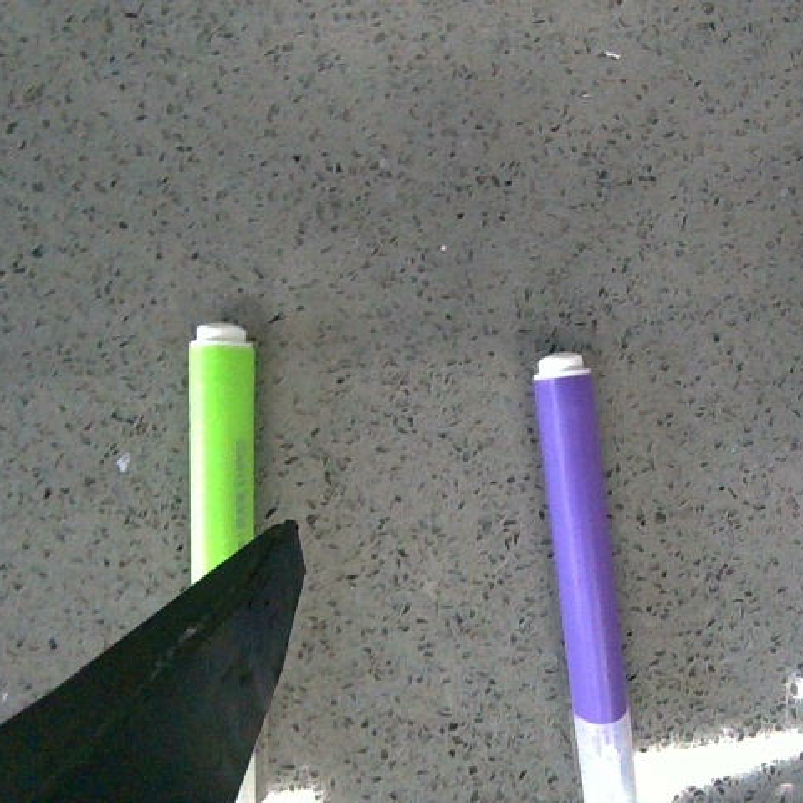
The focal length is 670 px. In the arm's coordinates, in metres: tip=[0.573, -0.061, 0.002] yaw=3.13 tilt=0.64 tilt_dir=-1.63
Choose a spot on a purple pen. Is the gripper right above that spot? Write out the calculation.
Purple pen: pixel (569, 447)
Spot straight below the gripper: (519, 523)
Offset right in the picture ≈ 0.011 m
Offset up in the picture ≈ 0.020 m
Picture right, in the arm's axes = (cos(yaw), sin(yaw)) = (cos(3.13), sin(3.13)) = (-1.000, 0.012)
Picture up, in the arm's axes = (-sin(yaw), cos(yaw)) = (-0.012, -1.000)
Move = offset right × picture right + offset up × picture up = 0.011 × (-1.000, 0.012) + 0.020 × (-0.012, -1.000) = (-0.011, -0.020) m
Target = tip + move = (0.573, -0.061) + (-0.011, -0.020) = (0.562, -0.081) m
Length of the move = √((-0.011)² + (-0.020)²) = 0.023 m
Lined up (within 0.02 m)? 0.023 ≥ 0.02, so no
